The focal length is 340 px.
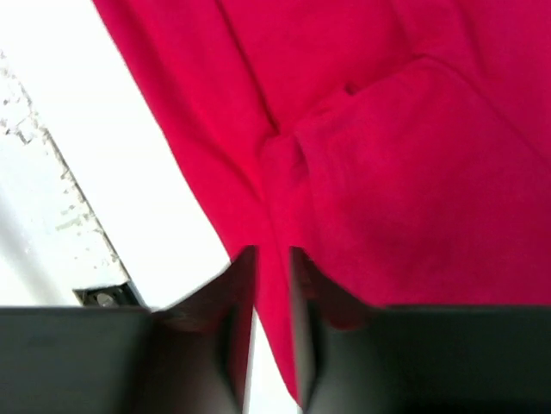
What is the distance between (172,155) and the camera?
245 mm

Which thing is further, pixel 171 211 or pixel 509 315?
pixel 171 211

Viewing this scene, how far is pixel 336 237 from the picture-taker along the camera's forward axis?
8.13 inches

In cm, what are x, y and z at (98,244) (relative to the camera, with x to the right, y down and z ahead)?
(-17.3, 3.9, 33.5)

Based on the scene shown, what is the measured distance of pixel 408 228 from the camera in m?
0.18

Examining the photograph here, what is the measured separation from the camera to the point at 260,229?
0.744 feet

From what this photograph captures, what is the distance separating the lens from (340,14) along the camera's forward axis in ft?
0.52

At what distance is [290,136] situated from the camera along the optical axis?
0.18 meters

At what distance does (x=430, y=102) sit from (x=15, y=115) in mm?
349

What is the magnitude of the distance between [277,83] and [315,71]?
2.3 centimetres

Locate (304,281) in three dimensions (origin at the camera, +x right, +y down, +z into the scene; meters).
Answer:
(0.009, 0.022, 0.098)

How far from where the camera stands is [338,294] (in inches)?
3.50

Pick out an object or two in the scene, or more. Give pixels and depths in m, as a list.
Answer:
- red cloth (413,172): 0.171 m

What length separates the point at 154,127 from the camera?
0.24m

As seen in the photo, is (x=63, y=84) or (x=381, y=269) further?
(x=63, y=84)

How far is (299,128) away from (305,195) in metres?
0.04

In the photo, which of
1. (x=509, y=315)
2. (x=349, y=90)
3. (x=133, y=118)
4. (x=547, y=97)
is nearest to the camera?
(x=509, y=315)

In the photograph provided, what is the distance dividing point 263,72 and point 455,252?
0.464 ft
